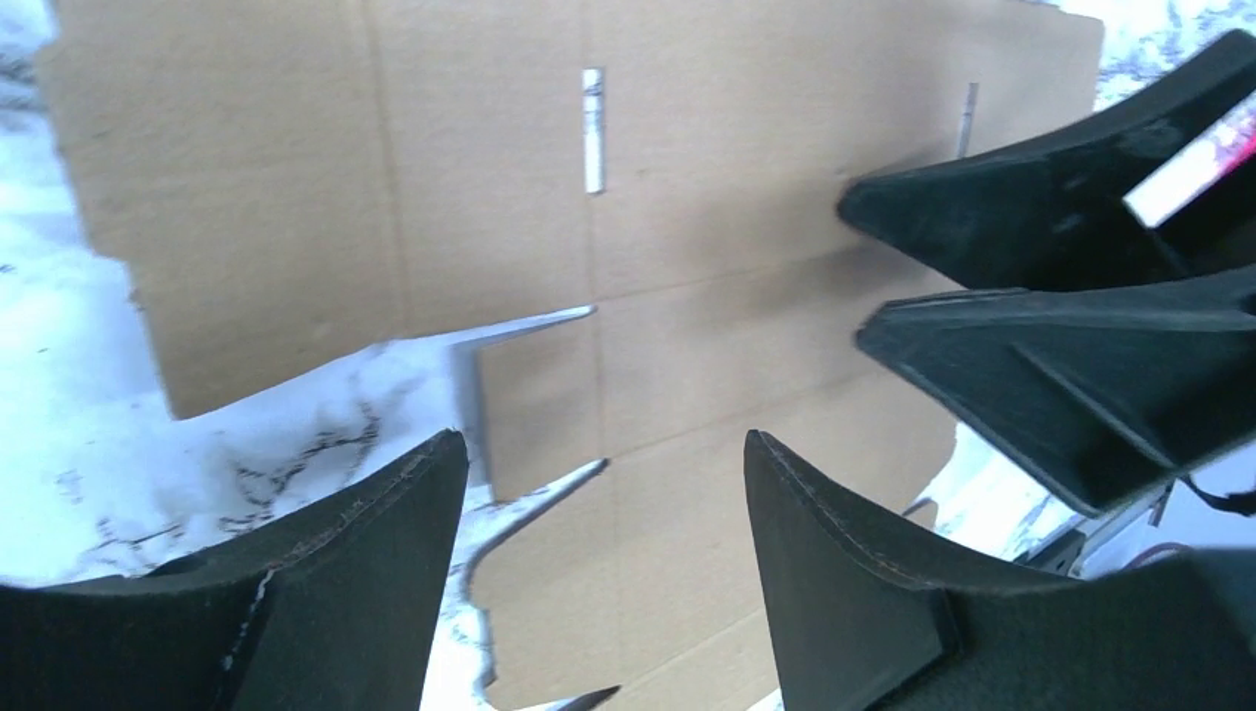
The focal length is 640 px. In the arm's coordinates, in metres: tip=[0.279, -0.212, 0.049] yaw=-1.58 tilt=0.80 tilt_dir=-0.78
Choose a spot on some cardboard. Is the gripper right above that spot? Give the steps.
Cardboard: pixel (325, 148)
Spot straight below the gripper: (530, 396)
Offset right in the picture ≈ -0.044 m
Offset up in the picture ≈ 0.066 m
Picture right, in the arm's axes = (cos(yaw), sin(yaw)) = (cos(-1.58), sin(-1.58)) = (-0.009, -1.000)
Picture up, in the arm's axes = (-sin(yaw), cos(yaw)) = (1.000, -0.009)
Move = offset right × picture right + offset up × picture up = -0.044 × (-0.009, -1.000) + 0.066 × (1.000, -0.009) = (0.066, 0.043) m
Target = tip + move = (0.279, -0.212) + (0.066, 0.043) = (0.345, -0.169) m
Distance to move = √(0.066² + 0.043²) = 0.079 m
Lined up (within 0.02 m)? 0.079 ≥ 0.02, so no
